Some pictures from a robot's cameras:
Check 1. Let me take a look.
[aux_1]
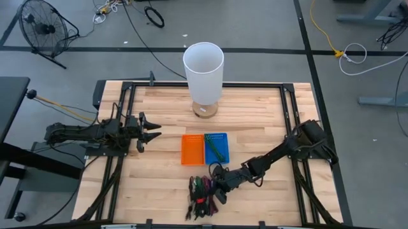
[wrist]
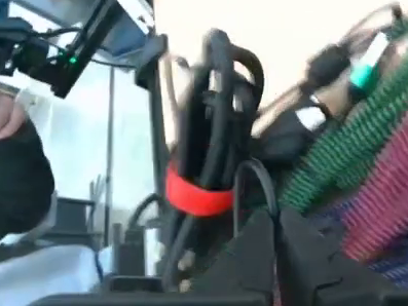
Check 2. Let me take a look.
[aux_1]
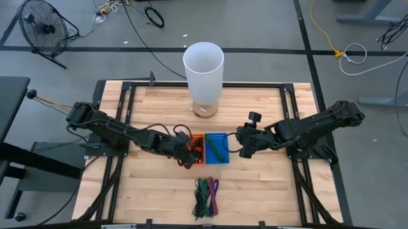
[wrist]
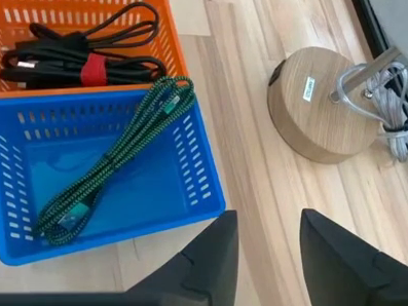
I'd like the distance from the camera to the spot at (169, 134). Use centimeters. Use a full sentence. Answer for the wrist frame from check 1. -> From the look of it, the spot at (169, 134) is 29.7 centimeters from the camera.
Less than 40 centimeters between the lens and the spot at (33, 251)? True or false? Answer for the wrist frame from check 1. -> False.
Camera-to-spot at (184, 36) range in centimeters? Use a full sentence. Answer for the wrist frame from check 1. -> The range from the camera to the spot at (184, 36) is 32.7 centimeters.
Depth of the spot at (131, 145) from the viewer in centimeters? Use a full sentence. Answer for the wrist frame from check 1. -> The spot at (131, 145) appears at a camera distance of 229.2 centimeters.
